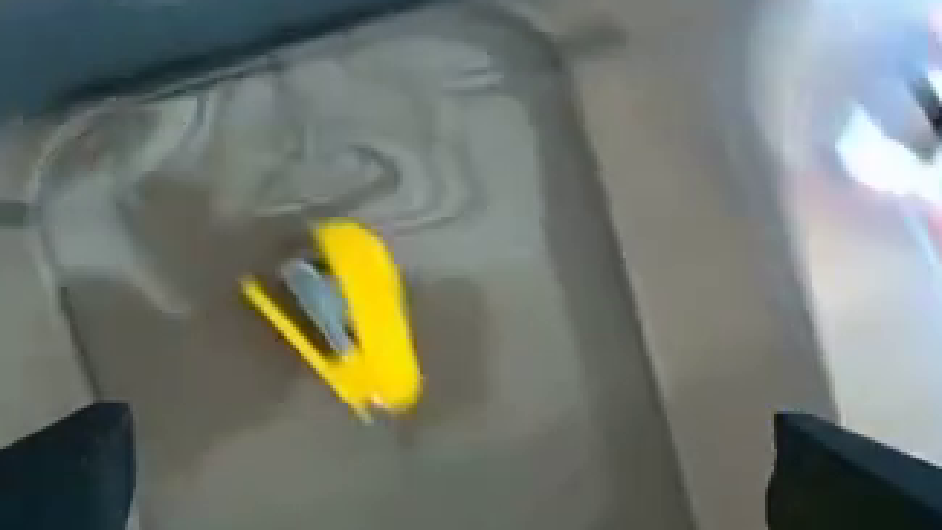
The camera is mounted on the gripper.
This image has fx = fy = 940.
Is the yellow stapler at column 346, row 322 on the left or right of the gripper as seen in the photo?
left

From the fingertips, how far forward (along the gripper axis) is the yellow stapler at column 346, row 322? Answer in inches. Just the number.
3.1

